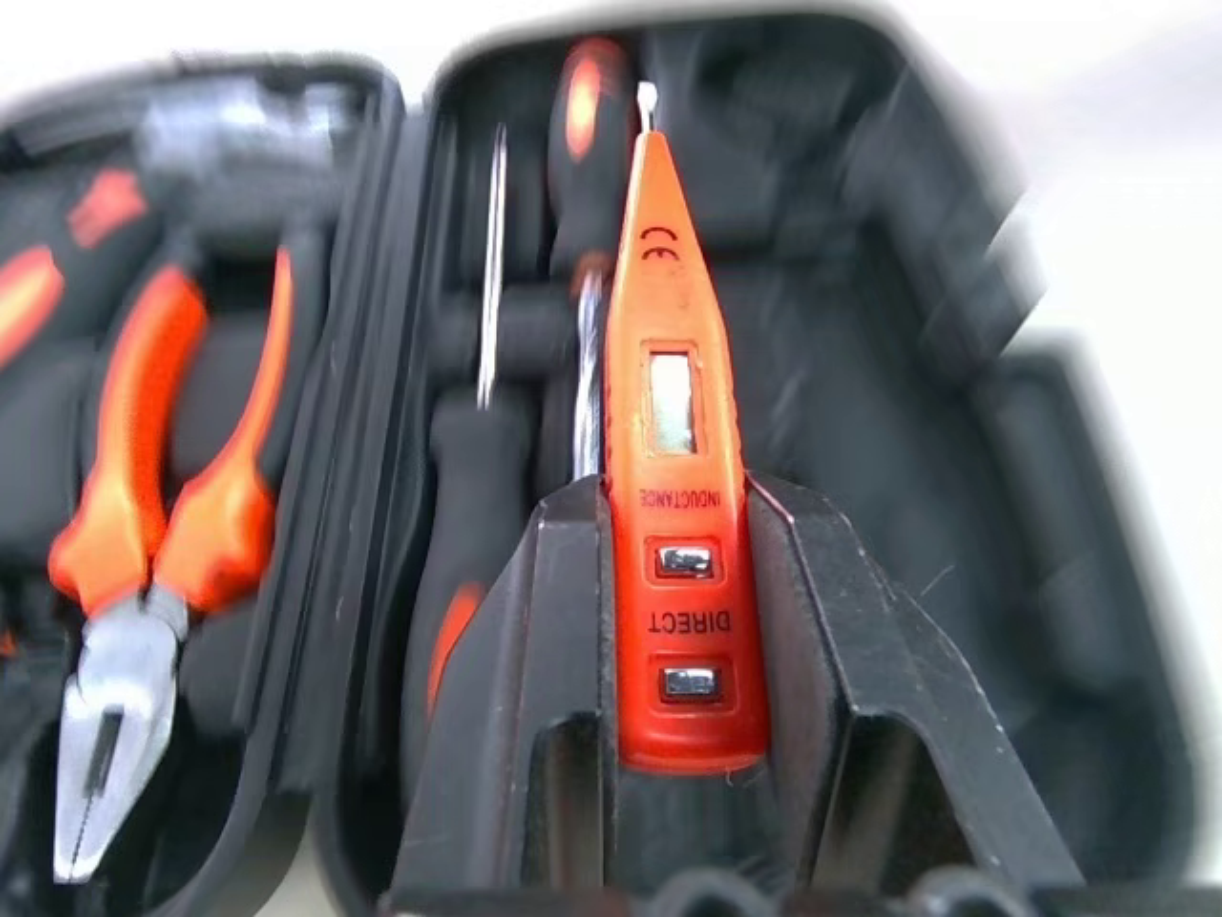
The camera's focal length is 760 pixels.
(1) Measure the width of the slim tester screwdriver at pixel [669, 438] from the image.
Solution: Approximately 16 mm.
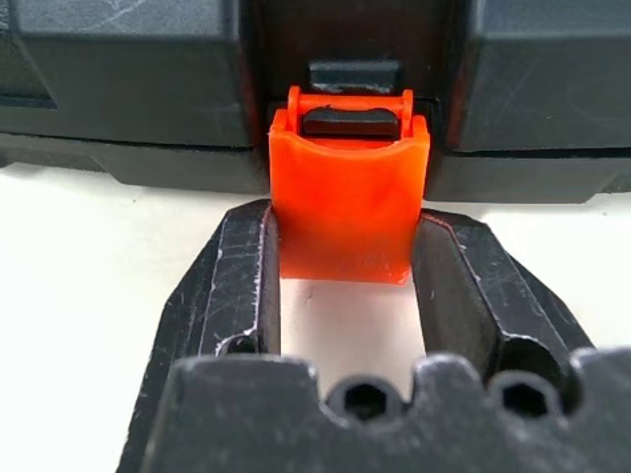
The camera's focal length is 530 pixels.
(2) Measure the width of the orange latch from the image.
Solution: Approximately 27 mm.
